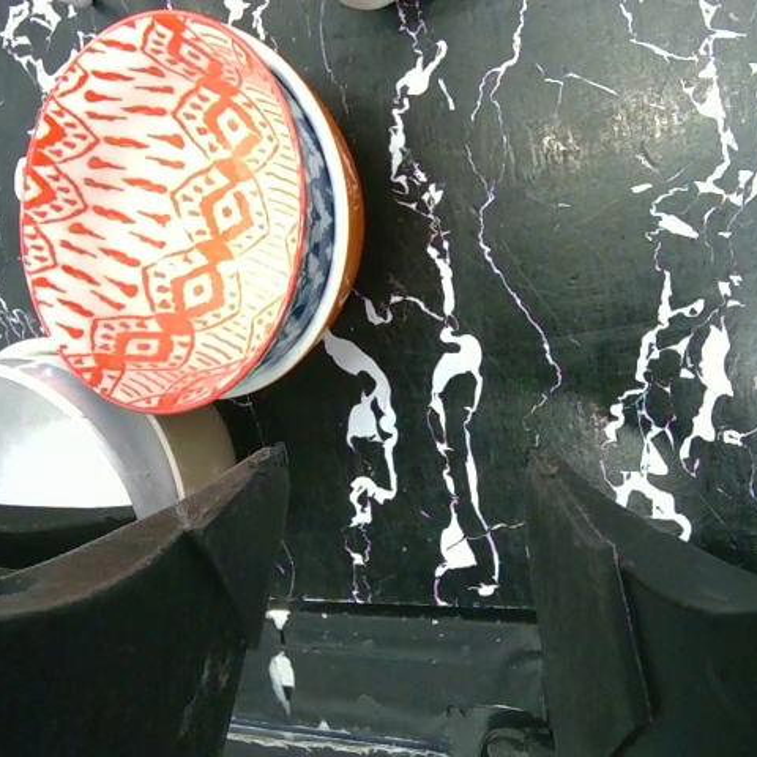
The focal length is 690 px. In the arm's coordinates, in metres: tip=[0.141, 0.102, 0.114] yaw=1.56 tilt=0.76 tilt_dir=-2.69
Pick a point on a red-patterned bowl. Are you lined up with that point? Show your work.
Red-patterned bowl: at (163, 193)
Spot straight below the gripper: (526, 377)
Error right in the picture ≈ -0.130 m
Error up in the picture ≈ 0.066 m
Picture right, in the arm's axes = (cos(yaw), sin(yaw)) = (cos(1.56), sin(1.56)) = (0.011, 1.000)
Picture up, in the arm's axes = (-sin(yaw), cos(yaw)) = (-1.000, 0.011)
Move = error right · picture right + error up · picture up = -0.130 · (0.011, 1.000) + 0.066 · (-1.000, 0.011) = (-0.067, -0.129) m
Target = tip + move = (0.141, 0.102) + (-0.067, -0.129) = (0.074, -0.027) m
Distance to move = √((-0.067)² + (-0.129)²) = 0.145 m
Lined up (within 0.02 m)? 0.145 ≥ 0.02, so no
